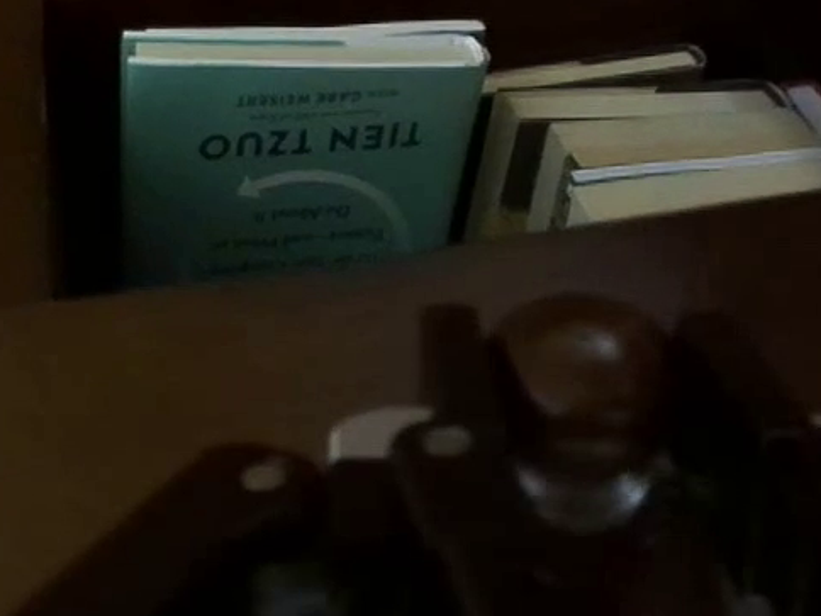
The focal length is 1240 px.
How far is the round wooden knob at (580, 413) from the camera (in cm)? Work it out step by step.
Real size ≈ 2.5 cm
Edges: (580, 294), (580, 481)
Size in the image = 481 - 294 = 187 px
Depth = focal length · real size / size in the image = 1240 · 2.5 / 187 = 16.6 cm
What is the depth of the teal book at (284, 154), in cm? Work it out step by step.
Real size ≈ 16.0 cm
Edges: (120, 159), (465, 149)
Size in the image = √((465 - 120)² + (159 - 149)²) = 345 px
Depth = focal length · real size / size in the image = 1240 · 16.0 / 345 = 57.5 cm
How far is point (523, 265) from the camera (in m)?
0.21
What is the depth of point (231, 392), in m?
0.19
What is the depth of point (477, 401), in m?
0.14
